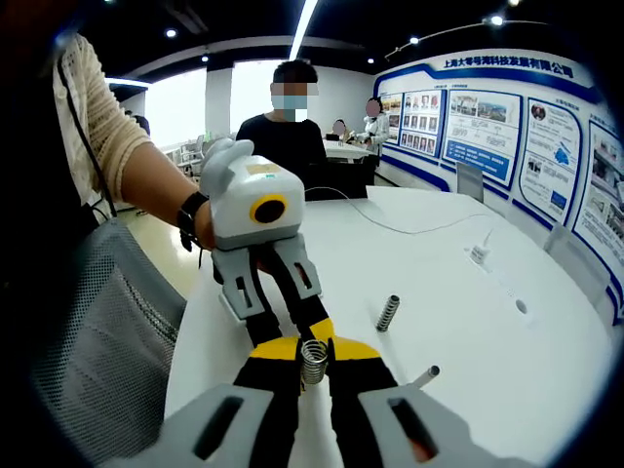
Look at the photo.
Along the camera's viewing axis, pixel (178,127) is 3.09 m out.
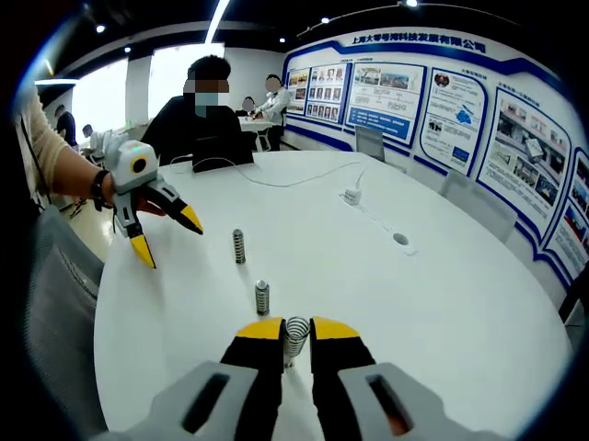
Along the camera's viewing axis, pixel (259,81) is 3.45 m out.
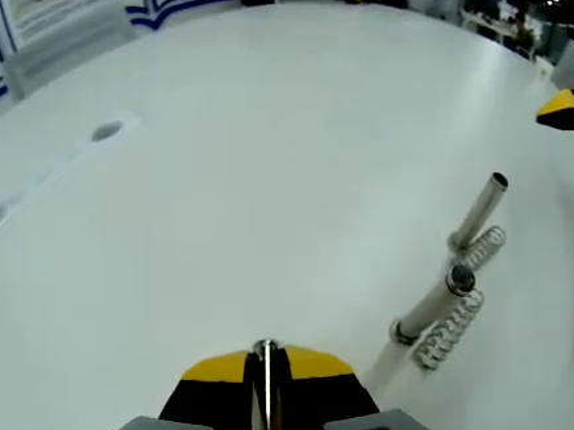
Along the camera's viewing axis, pixel (44,221) is 0.17 m out.
